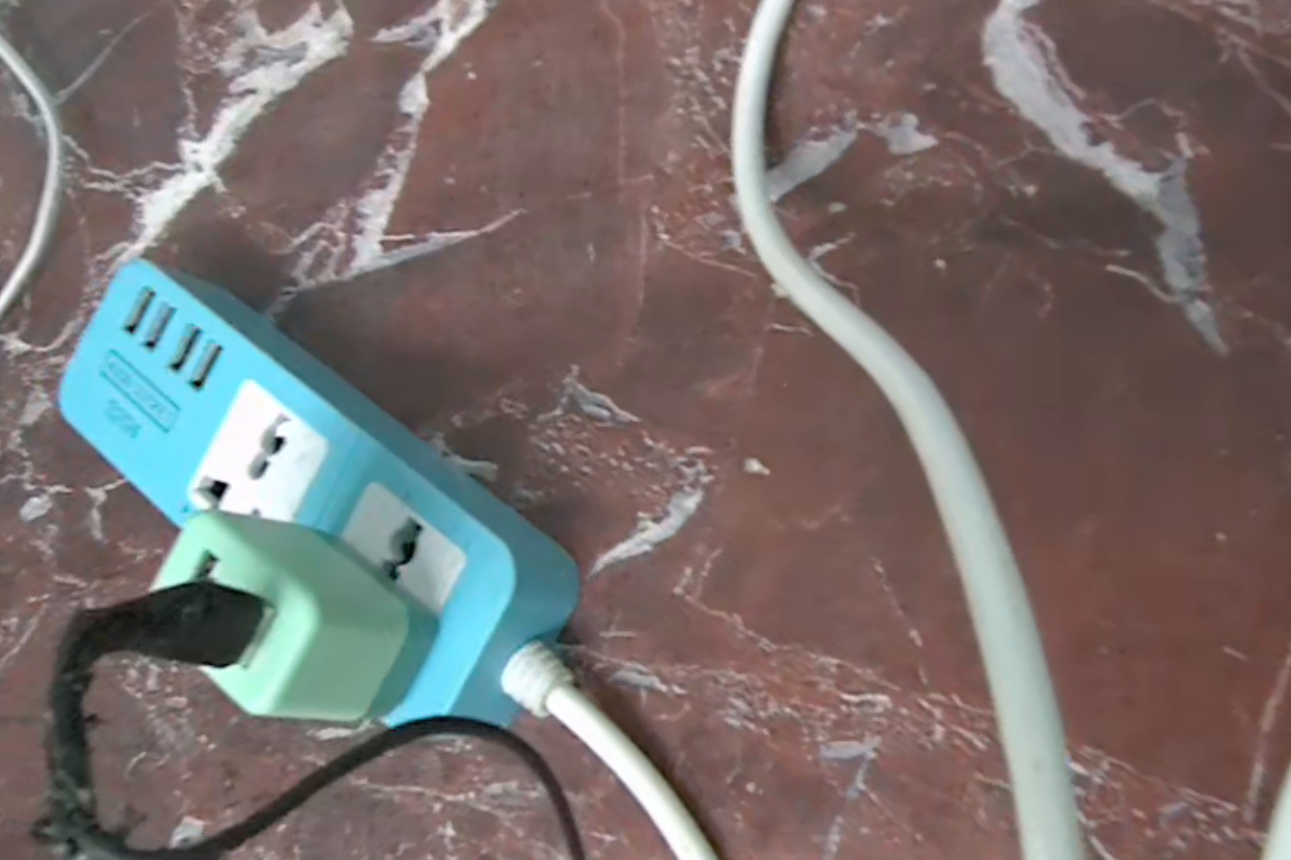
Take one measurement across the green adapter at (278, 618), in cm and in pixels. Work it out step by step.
Real size ≈ 5.3 cm
Endpoints: (171, 554), (393, 688)
Size in the image = √((393 − 171)² + (688 − 554)²) = 259 px
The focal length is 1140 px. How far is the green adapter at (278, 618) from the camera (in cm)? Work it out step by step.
Distance = focal length × real size ÷ size in the image = 1140 × 5.3 ÷ 259 = 23.3 cm
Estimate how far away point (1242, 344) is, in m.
0.23
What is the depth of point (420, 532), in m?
0.27
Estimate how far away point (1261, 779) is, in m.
0.21
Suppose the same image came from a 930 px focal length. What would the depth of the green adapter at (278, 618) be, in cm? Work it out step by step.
Distance = focal length × real size ÷ size in the image = 930 × 5.3 ÷ 259 = 19.0 cm
